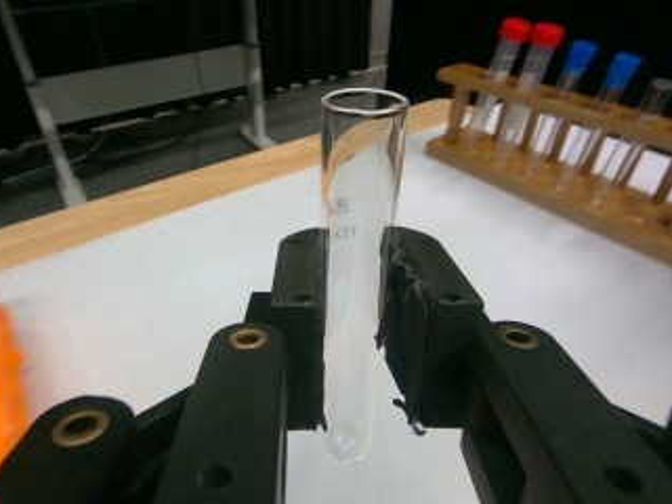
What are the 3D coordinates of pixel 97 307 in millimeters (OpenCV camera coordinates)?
(-153, 36, 283)

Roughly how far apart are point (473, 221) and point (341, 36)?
2356mm

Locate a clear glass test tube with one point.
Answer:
(355, 242)

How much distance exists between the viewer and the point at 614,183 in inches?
15.26

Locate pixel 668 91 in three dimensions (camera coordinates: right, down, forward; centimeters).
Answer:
(22.3, -10.8, 31.6)

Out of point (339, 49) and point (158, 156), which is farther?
point (339, 49)

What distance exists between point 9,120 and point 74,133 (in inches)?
9.34

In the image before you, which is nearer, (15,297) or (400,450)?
(400,450)

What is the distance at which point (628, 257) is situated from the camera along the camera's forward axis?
0.347 meters

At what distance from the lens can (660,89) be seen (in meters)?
0.318

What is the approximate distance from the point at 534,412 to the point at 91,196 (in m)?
1.748

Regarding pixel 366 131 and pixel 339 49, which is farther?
pixel 339 49

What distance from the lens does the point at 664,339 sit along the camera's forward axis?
283 millimetres

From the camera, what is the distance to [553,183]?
400mm

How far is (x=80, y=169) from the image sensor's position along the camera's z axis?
1.693 meters

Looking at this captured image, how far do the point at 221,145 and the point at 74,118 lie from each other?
22.67 inches

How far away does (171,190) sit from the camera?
44.0 cm

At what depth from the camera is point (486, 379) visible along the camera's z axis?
0.066 metres
